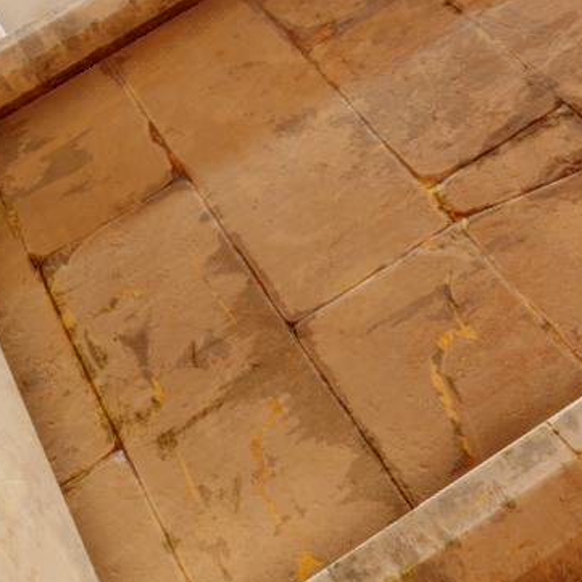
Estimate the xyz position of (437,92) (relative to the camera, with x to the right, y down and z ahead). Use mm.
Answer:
(556, -771, 2055)

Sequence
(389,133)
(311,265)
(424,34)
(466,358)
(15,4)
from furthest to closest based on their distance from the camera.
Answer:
(15,4), (424,34), (389,133), (311,265), (466,358)

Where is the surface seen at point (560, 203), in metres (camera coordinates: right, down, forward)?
(0.91, -0.30, 1.88)

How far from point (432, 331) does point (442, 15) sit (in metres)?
1.33

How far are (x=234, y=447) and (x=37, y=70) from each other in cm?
174

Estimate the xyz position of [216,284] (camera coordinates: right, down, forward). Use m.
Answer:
(-0.28, -0.03, 1.85)

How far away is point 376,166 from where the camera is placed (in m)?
1.97

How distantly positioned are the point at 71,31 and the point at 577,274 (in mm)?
2173

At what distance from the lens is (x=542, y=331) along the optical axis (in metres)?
1.75

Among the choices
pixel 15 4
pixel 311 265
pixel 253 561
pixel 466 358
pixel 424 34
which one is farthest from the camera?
pixel 15 4

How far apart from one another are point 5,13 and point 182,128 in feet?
4.93

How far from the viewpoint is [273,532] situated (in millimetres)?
1593

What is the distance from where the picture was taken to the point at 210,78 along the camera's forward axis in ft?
7.03

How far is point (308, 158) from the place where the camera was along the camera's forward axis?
1.99m

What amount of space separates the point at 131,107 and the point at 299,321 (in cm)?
118

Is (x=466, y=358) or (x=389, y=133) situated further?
(x=389, y=133)

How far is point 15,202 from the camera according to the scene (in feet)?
6.58

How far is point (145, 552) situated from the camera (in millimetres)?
1587

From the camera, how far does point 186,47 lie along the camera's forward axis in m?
2.20

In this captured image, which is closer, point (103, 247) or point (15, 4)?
point (103, 247)

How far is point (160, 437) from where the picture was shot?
5.55 feet

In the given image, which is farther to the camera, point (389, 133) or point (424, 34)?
point (424, 34)

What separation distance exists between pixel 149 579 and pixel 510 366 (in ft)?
4.28
